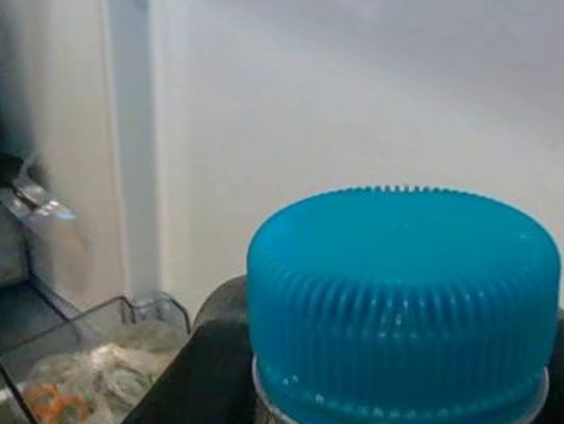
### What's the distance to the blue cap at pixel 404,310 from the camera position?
Looks like 55 mm.

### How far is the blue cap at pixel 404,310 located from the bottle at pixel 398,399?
About 9 mm apart.

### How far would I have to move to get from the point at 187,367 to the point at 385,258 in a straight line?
I get 26 mm.

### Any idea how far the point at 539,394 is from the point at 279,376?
About 28 mm.

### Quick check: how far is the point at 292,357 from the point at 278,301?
Looks like 6 mm.

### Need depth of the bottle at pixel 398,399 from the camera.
The camera is 55 mm from the bottle at pixel 398,399.

